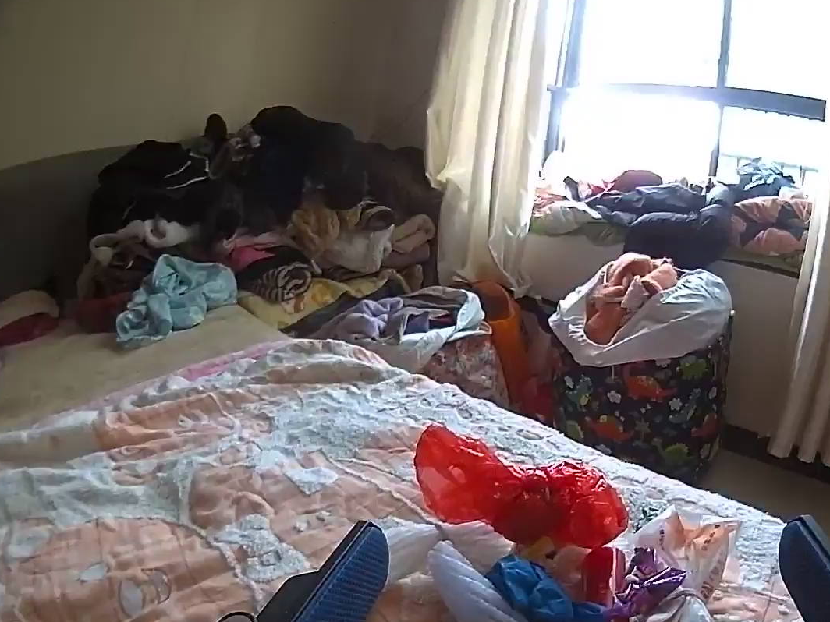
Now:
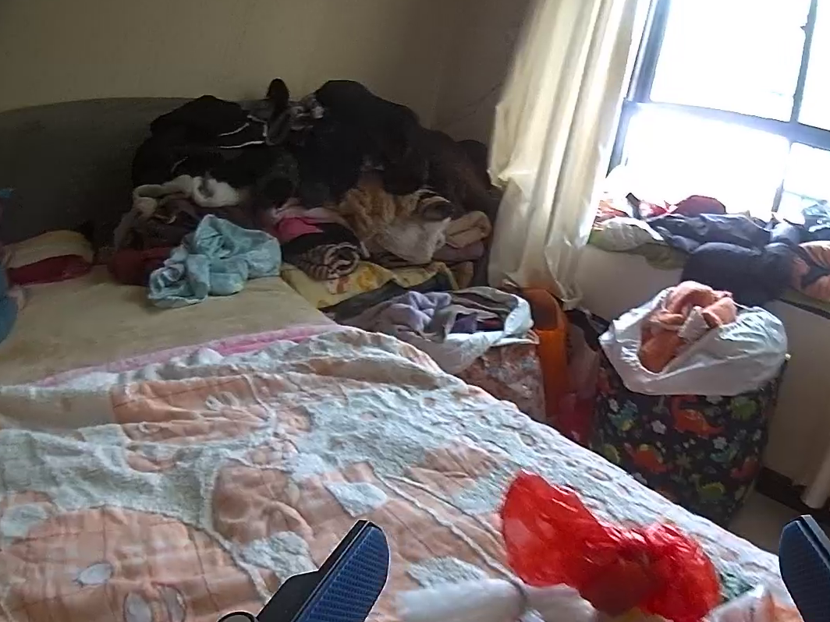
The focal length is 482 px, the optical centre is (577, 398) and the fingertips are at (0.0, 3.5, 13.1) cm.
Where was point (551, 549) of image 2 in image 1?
[463, 490]
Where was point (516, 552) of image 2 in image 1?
[433, 496]
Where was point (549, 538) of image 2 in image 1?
[461, 481]
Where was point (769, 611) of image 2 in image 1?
[678, 532]
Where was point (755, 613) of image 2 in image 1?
[664, 535]
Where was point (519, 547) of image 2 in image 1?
[435, 491]
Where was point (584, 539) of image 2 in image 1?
[491, 479]
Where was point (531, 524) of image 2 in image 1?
[443, 470]
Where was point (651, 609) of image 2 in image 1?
[563, 539]
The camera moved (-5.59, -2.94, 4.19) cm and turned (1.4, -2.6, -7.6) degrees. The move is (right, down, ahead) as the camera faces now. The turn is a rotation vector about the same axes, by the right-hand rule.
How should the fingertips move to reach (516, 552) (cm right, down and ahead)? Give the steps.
Match in image 1: (433, 496)
Lens distortion: too large to triangulate
Depth ≈ 26.9 cm
Right of the camera ≈ -3.5 cm
Down from the camera ≈ 8.9 cm
Offset = (right, down, depth) - fingertips = (-3.5, 8.9, 26.9) - (0.0, 3.5, 13.1) = (-3.5, 5.4, 13.8) cm
Would closing now pinch that exact spot? no
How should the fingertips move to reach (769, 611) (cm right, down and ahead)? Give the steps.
Match in image 1: (678, 532)
Lens distortion: too large to triangulate
Depth ≈ 27.9 cm
Right of the camera ≈ 12.8 cm
Down from the camera ≈ 14.1 cm
Offset = (right, down, depth) - fingertips = (12.8, 14.1, 27.9) - (0.0, 3.5, 13.1) = (12.8, 10.6, 14.8) cm
Would closing now pinch that exact spot? no
